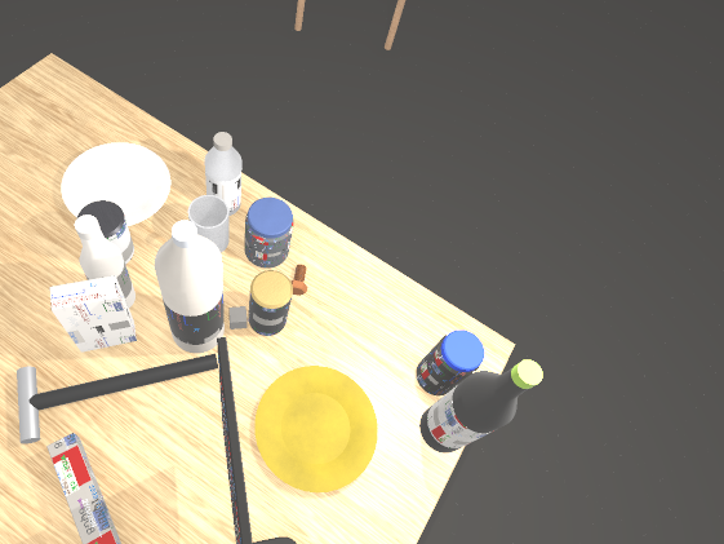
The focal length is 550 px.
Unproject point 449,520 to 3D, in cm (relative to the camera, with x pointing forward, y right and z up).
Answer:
(146.9, 22.4, -64.4)

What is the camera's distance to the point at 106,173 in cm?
100.0

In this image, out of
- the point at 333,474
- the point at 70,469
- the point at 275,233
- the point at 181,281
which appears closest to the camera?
the point at 181,281

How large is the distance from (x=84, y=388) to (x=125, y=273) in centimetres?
18.4

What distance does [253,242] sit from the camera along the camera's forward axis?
2.989 ft

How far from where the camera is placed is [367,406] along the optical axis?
89.0cm

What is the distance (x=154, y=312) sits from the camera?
35.40 inches

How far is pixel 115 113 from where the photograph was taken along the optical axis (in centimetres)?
107.5

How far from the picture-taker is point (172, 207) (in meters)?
1.001

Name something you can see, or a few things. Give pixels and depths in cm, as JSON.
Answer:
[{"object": "jar", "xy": [267, 231], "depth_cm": 88.3}, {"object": "box", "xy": [88, 508], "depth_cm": 71.2}]

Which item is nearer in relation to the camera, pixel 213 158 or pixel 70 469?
pixel 70 469

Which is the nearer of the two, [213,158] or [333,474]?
[333,474]

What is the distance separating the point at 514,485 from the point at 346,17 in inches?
74.81

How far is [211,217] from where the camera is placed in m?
0.978

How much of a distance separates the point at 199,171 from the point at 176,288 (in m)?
0.440

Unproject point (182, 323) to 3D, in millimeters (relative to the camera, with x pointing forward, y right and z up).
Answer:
(775, -261, -75)

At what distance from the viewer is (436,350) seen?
2.791 feet

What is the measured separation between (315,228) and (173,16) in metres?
1.597
